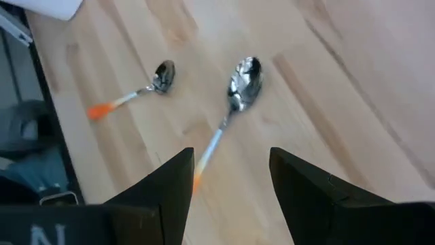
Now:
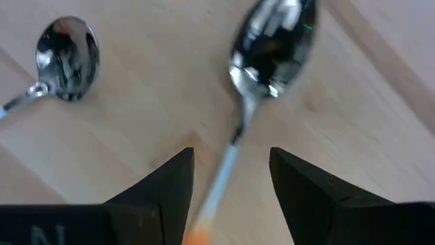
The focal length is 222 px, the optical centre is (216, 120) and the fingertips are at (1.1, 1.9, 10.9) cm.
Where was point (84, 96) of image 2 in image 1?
[166, 92]
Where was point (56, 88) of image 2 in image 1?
[157, 87]
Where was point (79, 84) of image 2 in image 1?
[166, 86]
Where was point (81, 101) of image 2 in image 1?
[165, 94]
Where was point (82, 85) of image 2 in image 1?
[166, 87]
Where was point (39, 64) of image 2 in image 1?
[154, 77]
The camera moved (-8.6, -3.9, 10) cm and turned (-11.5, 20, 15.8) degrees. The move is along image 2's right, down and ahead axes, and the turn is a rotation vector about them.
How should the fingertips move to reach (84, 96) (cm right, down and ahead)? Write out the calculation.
Same point in image 1: (166, 92)
Lens distortion: small, but the shift is too small to rely on once the turn is undone
Depth: about 12.2 cm
Right of the camera = (x - centre x) * depth / focal length = (84 - 216) * 12.2 / 222 = -7.3 cm
Down from the camera = (y - centre y) * depth / focal length = (96 - 120) * 12.2 / 222 = -1.3 cm
Offset = (right, down, depth) - fingertips = (-7.3, -1.3, 12.2) - (1.1, 1.9, 10.9) = (-8.4, -3.2, 1.3) cm
Between the fingers? no
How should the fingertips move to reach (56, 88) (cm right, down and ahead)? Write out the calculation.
Same point in image 1: (157, 87)
Lens distortion: small
Corrected for the turn = (157, 87) rotated by (11.5, -20, -15.8) degrees = (40, 63)
Disparity in y = 63 - 88 = -25 px
Pixels from centre = 63 - 120 = -57 px
Depth = (focal length * move down - pixels from centre * move ahead) / disparity = (222 * (-3.9) - (-57) * 10) / (-25) = (-865.8 - (-570)) / (-25) = -295.8 / (-25) = 11.8 cm
Right of the camera = (x - centre x) * depth / focal length = (56 - 216) * 11.8 / 222 = -8.5 cm
Down from the camera = (y - centre y) * depth / focal length = (88 - 120) * 11.8 / 222 = -1.7 cm
Offset = (right, down, depth) - fingertips = (-8.5, -1.7, 11.8) - (1.1, 1.9, 10.9) = (-9.6, -3.6, 0.9) cm
Between the fingers? no
